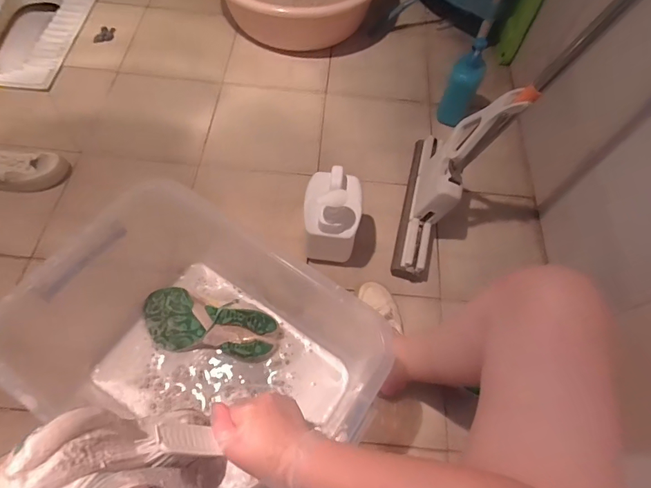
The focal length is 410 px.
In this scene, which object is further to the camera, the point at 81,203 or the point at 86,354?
the point at 81,203

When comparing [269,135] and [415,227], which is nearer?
[415,227]

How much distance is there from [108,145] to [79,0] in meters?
0.60

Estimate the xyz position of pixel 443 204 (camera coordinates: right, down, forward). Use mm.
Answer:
(241, -81, 840)

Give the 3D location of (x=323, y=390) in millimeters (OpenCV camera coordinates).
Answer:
(-3, 263, 736)

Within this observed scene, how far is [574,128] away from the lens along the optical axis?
3.393 feet

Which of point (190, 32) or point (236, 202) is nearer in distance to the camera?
point (236, 202)

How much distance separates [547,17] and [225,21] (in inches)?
36.10

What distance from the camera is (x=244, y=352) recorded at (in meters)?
0.73

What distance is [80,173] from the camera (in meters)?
1.02

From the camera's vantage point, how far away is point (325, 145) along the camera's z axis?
1088 millimetres

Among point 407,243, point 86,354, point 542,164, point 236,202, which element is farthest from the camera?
point 542,164

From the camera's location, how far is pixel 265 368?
0.75m

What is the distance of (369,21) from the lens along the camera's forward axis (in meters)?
1.33

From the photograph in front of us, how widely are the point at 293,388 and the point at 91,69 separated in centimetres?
107.1

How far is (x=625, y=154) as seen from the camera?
0.75 metres

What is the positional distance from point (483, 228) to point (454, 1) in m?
0.72

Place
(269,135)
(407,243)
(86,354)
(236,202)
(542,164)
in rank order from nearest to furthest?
(86,354)
(407,243)
(236,202)
(269,135)
(542,164)

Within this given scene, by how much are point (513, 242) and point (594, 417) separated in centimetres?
59.7

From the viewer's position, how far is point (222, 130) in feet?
3.60

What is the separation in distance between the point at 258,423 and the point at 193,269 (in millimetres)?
488

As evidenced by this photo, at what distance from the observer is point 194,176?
1.02m

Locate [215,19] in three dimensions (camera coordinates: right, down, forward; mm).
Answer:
(-342, -700, 1282)
